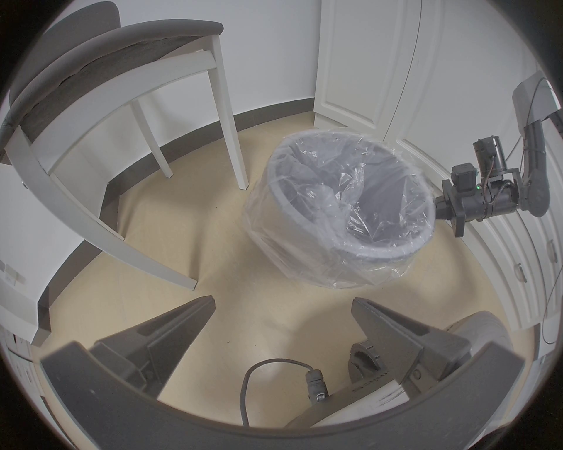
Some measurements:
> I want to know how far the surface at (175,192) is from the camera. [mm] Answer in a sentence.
In camera coordinates, the surface at (175,192) has a depth of 495 millimeters.
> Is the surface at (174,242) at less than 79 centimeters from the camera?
yes
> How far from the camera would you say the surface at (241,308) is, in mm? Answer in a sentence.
The estimated depth of the surface at (241,308) from the camera is 304 millimeters.
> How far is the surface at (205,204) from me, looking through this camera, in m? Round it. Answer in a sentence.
The surface at (205,204) has a depth from the camera of 0.46 meters.
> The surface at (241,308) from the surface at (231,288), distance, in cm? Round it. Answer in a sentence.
A straight line from the surface at (241,308) to the surface at (231,288) would be 5 centimeters long.
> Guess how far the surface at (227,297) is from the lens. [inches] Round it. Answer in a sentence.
The surface at (227,297) sits 12 inches from the camera.
